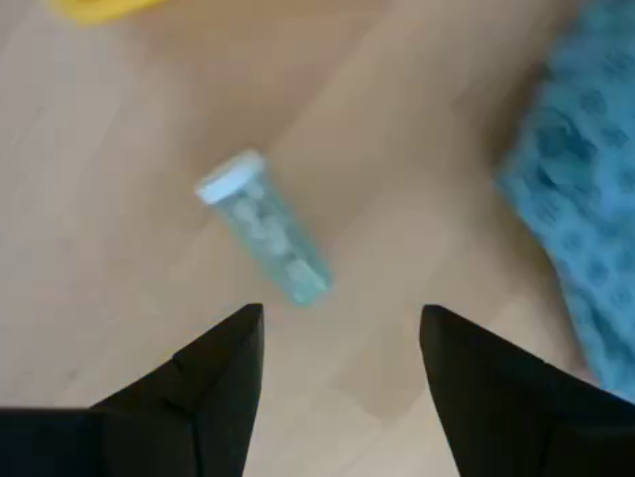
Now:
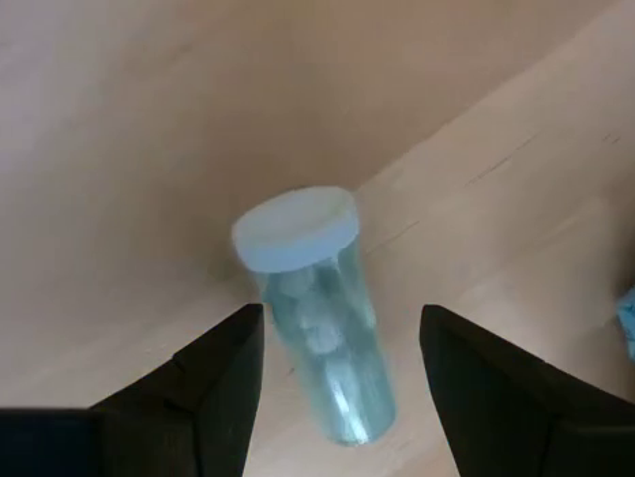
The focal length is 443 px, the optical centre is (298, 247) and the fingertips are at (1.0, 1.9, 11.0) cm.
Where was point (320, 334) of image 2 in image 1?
[273, 242]
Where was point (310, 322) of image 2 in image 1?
[263, 235]
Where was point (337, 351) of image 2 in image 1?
[287, 252]
